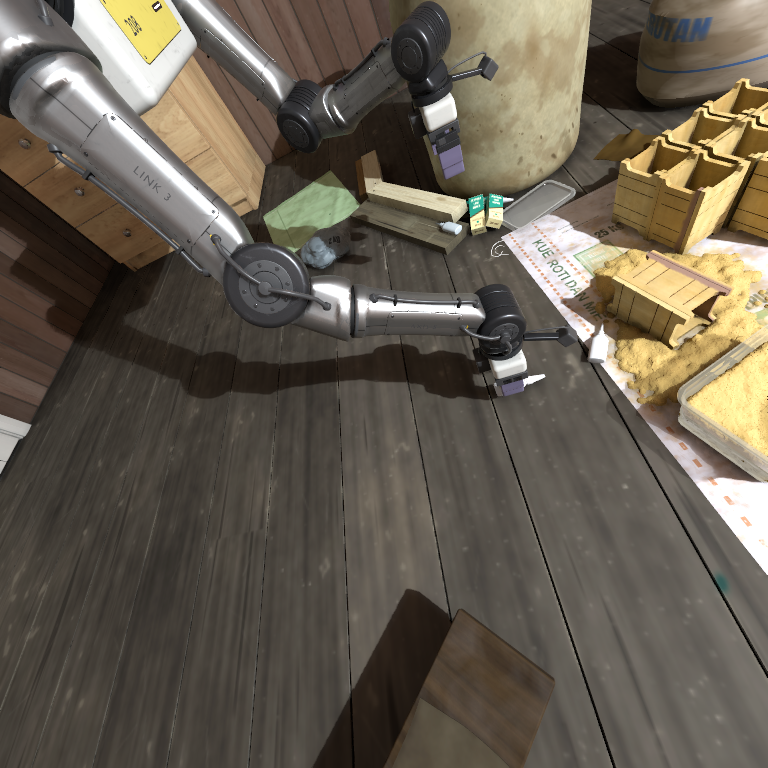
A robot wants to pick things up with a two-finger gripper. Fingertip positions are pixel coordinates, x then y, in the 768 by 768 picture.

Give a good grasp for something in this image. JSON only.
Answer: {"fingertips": [[584, 344], [614, 346]]}

